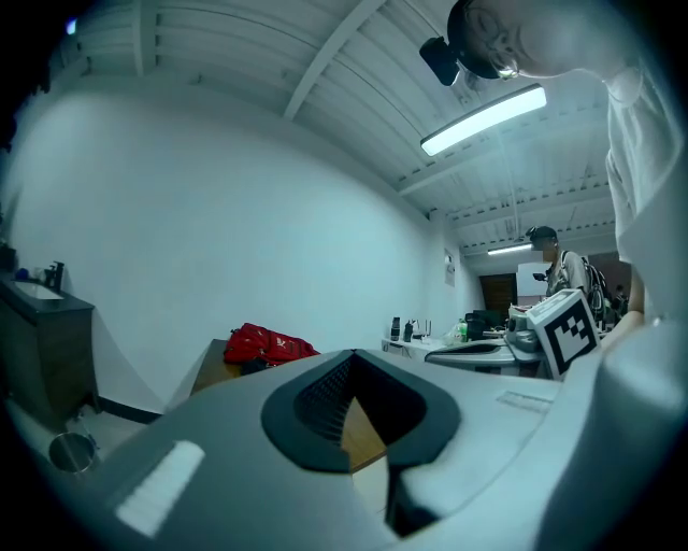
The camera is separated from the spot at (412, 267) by 2.09 m.
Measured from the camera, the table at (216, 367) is 0.50 m away.
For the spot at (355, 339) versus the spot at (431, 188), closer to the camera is the spot at (355, 339).
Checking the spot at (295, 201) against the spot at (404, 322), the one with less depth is the spot at (295, 201).
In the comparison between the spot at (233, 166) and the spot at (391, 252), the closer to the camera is the spot at (233, 166).
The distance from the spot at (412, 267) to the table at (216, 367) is 2.18 m.
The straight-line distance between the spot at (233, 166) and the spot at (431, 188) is 2.46 m.
